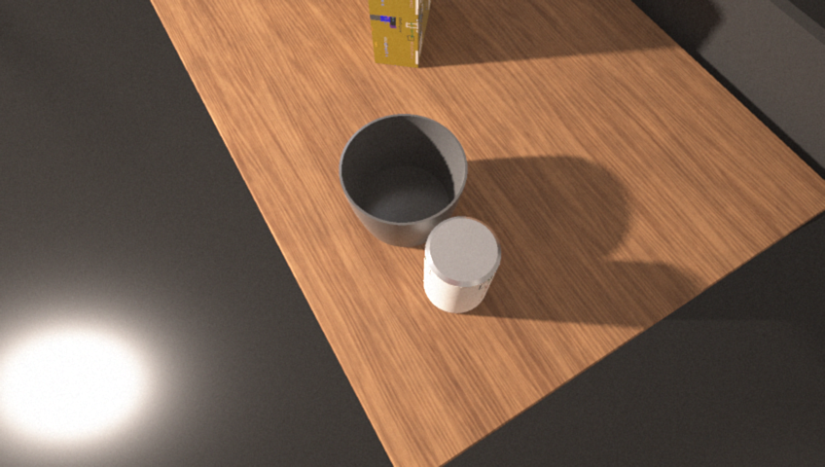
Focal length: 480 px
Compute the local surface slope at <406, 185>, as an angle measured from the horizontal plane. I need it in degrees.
0
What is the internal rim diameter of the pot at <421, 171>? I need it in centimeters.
13
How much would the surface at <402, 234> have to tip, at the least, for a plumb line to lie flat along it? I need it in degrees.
7
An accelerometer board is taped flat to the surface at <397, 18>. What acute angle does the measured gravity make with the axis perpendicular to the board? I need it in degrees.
90
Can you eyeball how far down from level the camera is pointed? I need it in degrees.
67
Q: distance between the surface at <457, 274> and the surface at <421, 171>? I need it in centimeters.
21
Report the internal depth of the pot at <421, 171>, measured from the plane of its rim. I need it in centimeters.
9
